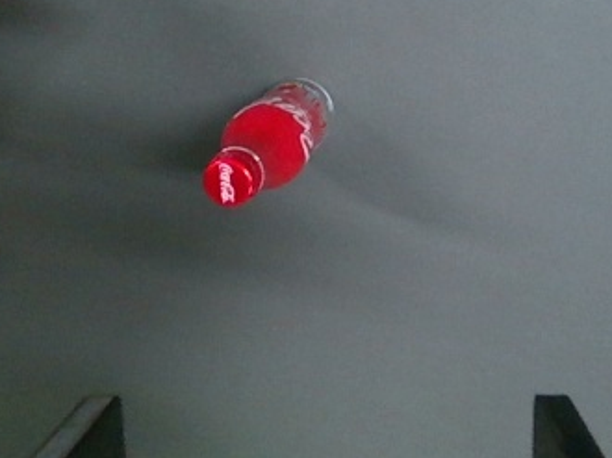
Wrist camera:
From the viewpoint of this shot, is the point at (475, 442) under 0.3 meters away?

no

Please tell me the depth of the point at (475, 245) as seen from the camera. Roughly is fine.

around 0.55 meters

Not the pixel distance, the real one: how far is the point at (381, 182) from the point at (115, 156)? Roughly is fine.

around 0.21 meters

